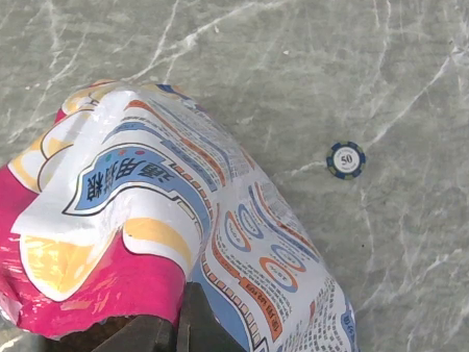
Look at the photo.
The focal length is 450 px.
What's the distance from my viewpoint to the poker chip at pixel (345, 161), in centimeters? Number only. 46.7
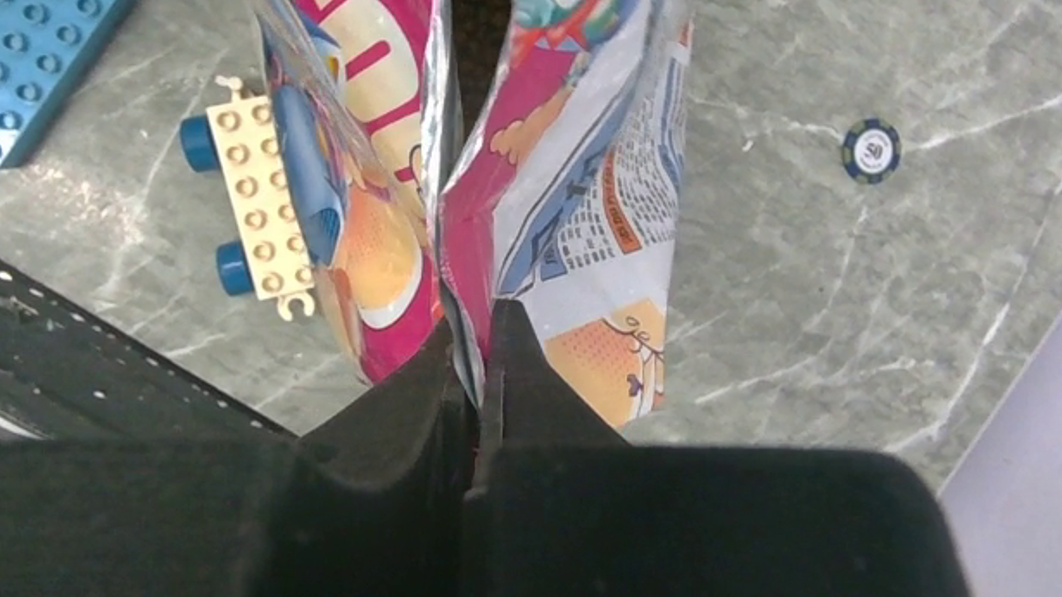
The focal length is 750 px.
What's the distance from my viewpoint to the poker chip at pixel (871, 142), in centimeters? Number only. 45.5
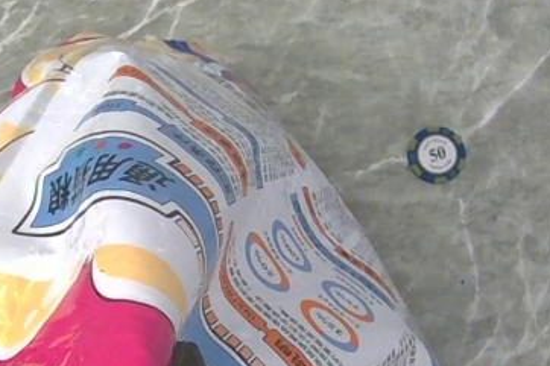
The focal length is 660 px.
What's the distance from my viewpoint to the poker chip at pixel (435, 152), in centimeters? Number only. 45.8
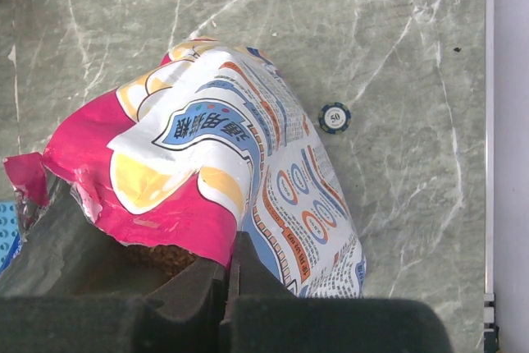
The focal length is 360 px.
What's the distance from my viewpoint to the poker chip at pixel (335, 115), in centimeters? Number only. 44.9
